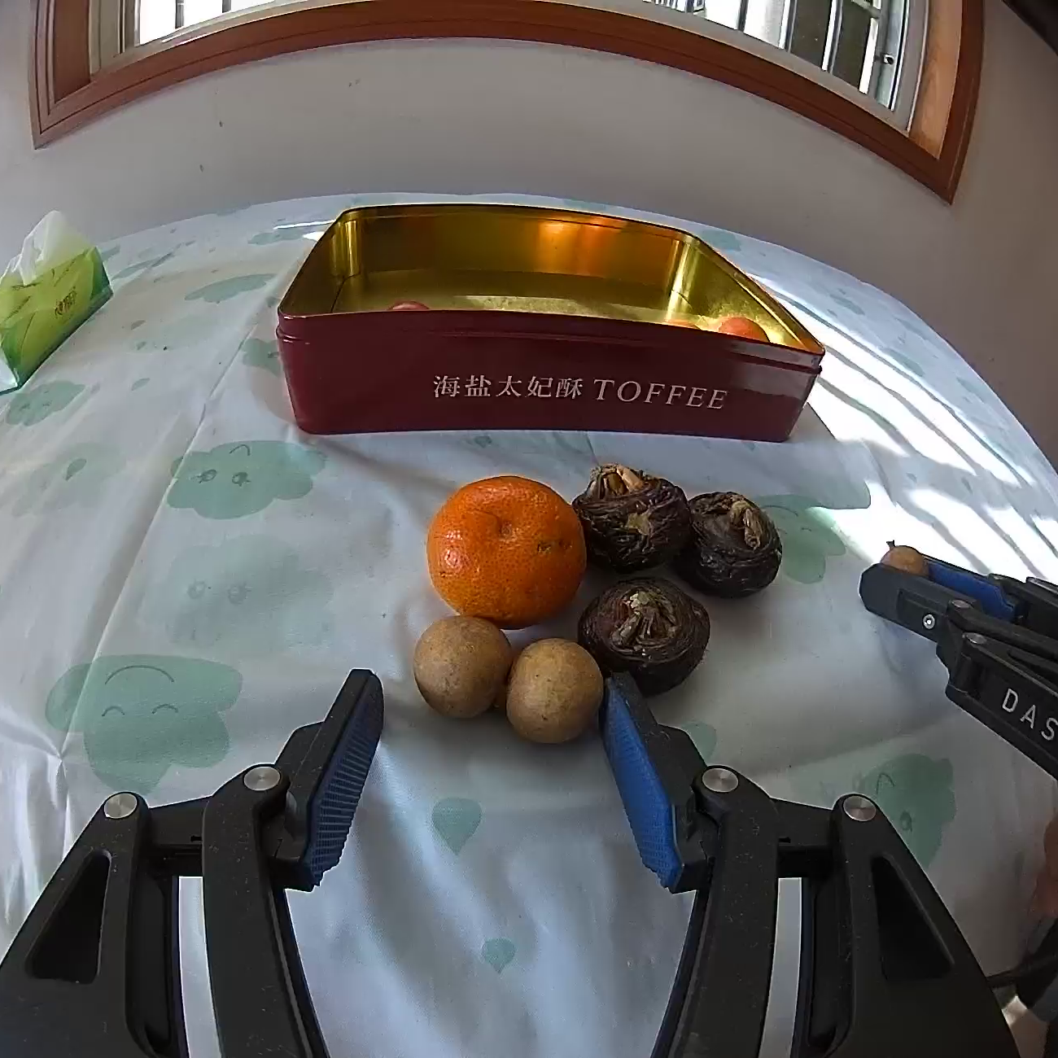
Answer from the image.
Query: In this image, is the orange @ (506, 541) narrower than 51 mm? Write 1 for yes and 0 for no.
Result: 1
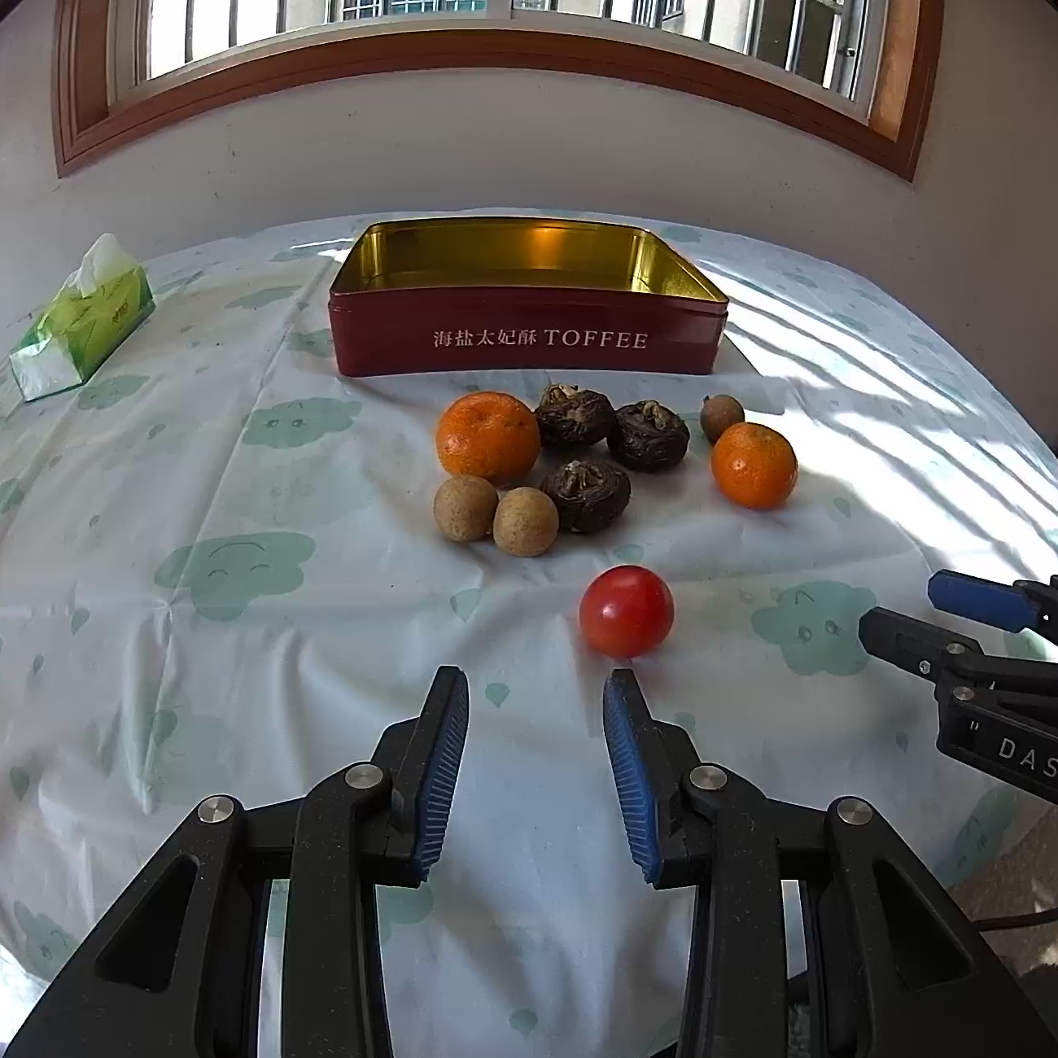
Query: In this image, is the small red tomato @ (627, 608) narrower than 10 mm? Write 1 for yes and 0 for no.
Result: 0
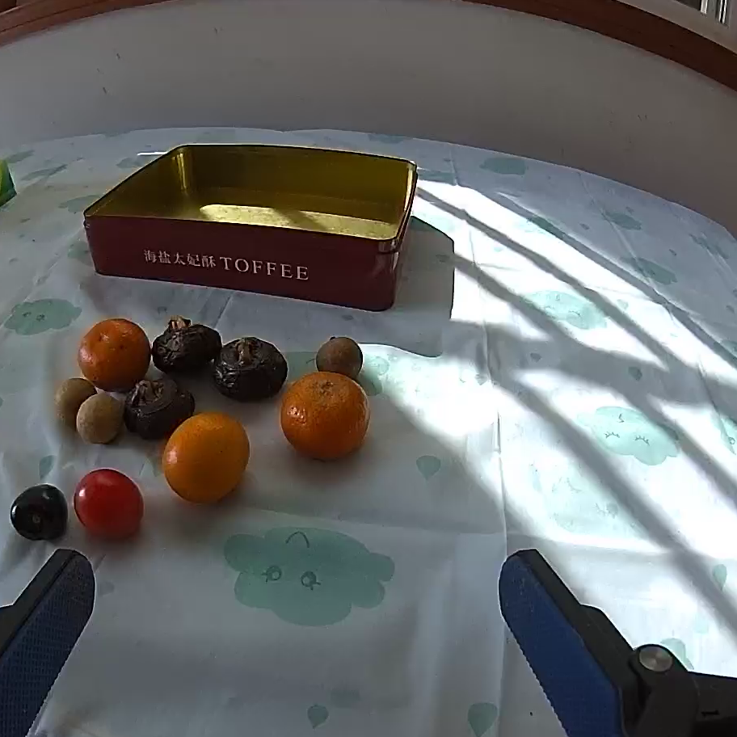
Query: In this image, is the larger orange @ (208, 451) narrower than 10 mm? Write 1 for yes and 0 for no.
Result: 0
